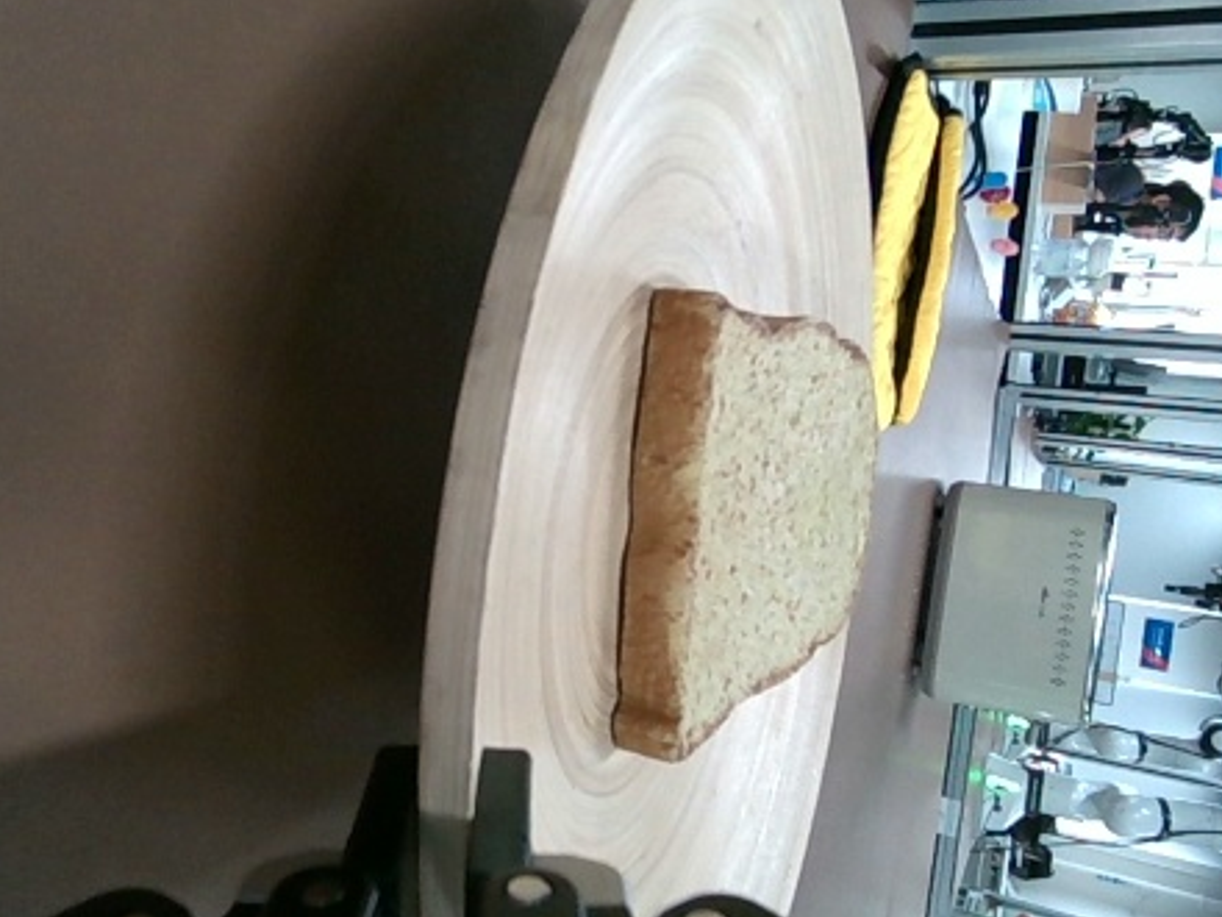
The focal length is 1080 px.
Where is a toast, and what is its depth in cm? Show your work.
Position in the image: (745, 518)
Endpoints: (724, 723), (767, 317)
Apparent span = √((767 − 724)² + (723 − 317)²) = 408 px
Real span ≈ 9.2 cm
Depth = focal length × real span / apparent span = 1080 × 9.2 / 408 = 24.4 cm
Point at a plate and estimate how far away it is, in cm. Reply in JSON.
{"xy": [579, 490], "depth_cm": 20.8}
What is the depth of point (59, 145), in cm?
15.5
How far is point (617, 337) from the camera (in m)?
0.22
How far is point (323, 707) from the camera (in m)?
0.23
